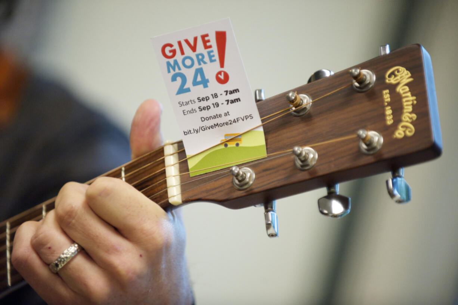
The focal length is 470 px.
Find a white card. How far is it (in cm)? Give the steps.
Position in the image: (209, 90)
Opposite edges: (187, 29), (238, 158)
Size in pixels = √((238 - 187)² + (158 - 29)²) = 139 px
Actual size ≈ 8.7 cm
Depth = focal length · actual size / size in pixels = 470 · 8.7 / 139 = 29.4 cm
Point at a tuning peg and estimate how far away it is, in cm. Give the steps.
Position in the image: (271, 218)
Opposite edges: (269, 201), (273, 236)
Size in pixels = √((273 - 269)² + (236 - 201)²) = 35 px
Actual size ≈ 2.2 cm
Depth = focal length · actual size / size in pixels = 470 · 2.2 / 35 = 29.5 cm
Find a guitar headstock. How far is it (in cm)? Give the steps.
Position in the image: (338, 132)
Opposite edges: (184, 202), (433, 88)
Size in pixels = √((433 - 184)² + (202 - 88)²) = 274 px
Actual size ≈ 16.1 cm
Depth = focal length · actual size / size in pixels = 470 · 16.1 / 274 = 27.6 cm
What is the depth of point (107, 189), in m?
0.324
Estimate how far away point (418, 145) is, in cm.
25.0
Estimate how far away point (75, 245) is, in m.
0.342
